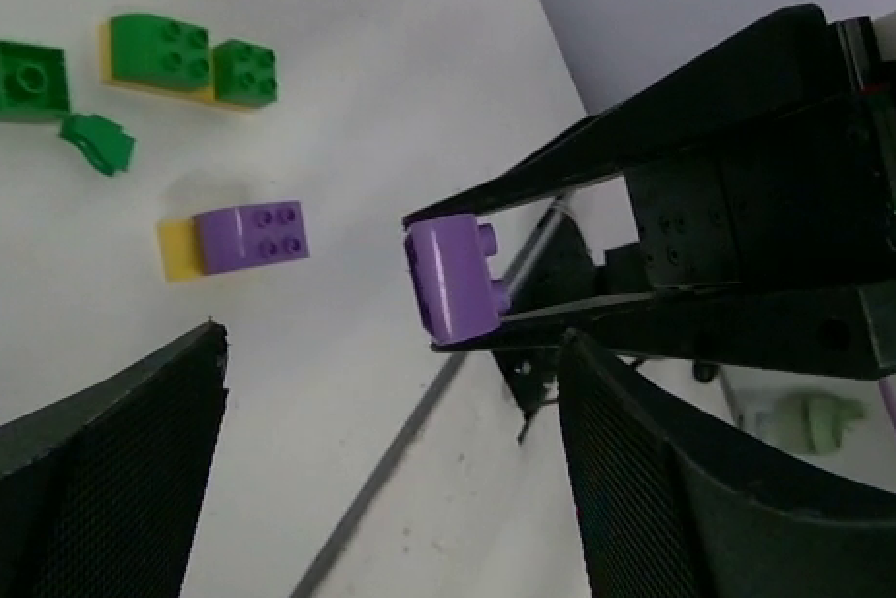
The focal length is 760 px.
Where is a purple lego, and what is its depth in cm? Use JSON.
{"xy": [462, 301], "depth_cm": 20.0}
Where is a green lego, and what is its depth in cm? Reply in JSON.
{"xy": [22, 76], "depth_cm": 34.6}
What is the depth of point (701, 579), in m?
0.073
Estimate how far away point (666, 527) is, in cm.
8.3
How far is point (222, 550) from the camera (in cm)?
41.0
